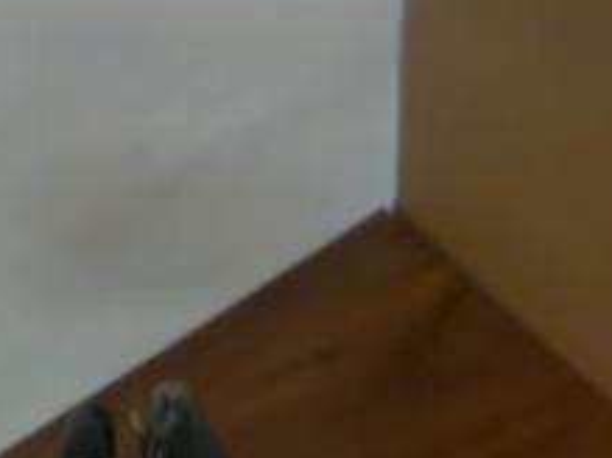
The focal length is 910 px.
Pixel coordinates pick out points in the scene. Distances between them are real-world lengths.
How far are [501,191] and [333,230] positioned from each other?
0.12 metres

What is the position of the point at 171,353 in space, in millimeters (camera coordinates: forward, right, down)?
(530, -79, 72)

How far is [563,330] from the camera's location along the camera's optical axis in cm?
51.9

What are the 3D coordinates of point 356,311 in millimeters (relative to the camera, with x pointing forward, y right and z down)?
(549, 26, 47)

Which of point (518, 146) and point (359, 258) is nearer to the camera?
point (518, 146)

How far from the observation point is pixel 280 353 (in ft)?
1.74

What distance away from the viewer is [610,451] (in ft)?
1.65

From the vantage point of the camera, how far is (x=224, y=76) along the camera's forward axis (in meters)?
0.42

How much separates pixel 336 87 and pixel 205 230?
10.1cm

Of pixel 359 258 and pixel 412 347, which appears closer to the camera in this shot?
pixel 412 347

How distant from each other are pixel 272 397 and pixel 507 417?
12.1 cm

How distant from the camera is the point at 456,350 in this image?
21.06 inches

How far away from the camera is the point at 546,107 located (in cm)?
43.3

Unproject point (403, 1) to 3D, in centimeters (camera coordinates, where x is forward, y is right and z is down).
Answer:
(46.7, 4.7, -11.5)

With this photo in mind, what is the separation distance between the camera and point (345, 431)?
0.50 meters

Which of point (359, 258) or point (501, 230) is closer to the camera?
point (501, 230)

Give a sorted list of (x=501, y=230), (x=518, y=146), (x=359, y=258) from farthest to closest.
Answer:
(x=359, y=258)
(x=501, y=230)
(x=518, y=146)

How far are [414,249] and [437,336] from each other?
60mm

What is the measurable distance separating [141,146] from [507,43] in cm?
17.0

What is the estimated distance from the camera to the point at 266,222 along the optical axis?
20.43 inches

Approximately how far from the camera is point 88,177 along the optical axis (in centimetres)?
39.9

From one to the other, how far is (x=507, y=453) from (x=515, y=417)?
0.02m

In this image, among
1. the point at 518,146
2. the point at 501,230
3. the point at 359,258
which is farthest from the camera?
the point at 359,258
